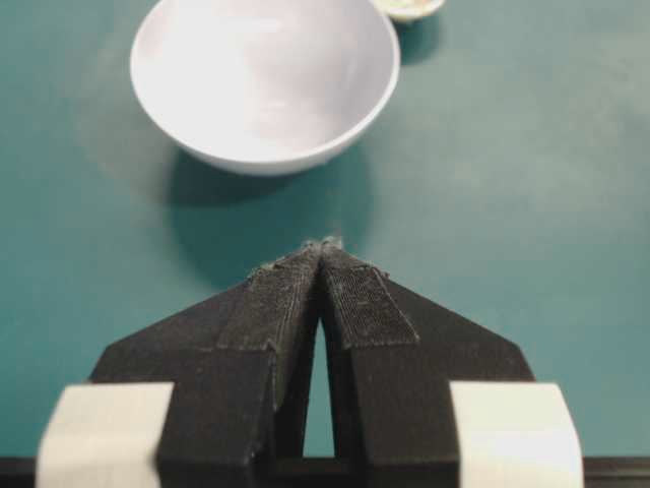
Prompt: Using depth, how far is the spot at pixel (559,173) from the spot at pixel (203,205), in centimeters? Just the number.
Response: 20.2

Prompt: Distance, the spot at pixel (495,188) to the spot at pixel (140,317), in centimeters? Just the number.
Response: 20.3

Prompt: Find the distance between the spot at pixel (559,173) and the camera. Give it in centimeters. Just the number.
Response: 37.0

